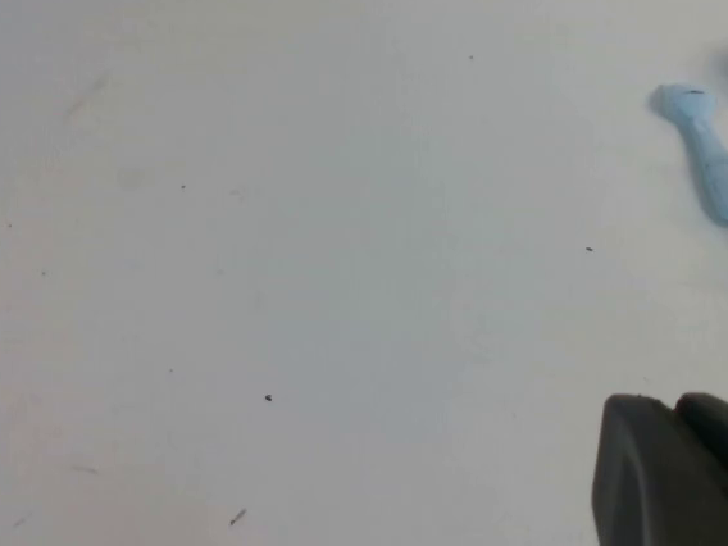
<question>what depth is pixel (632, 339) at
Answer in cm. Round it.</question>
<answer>31</answer>
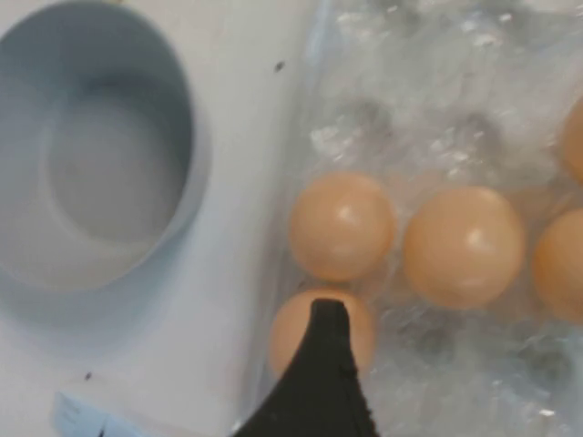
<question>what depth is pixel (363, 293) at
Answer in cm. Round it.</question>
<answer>26</answer>
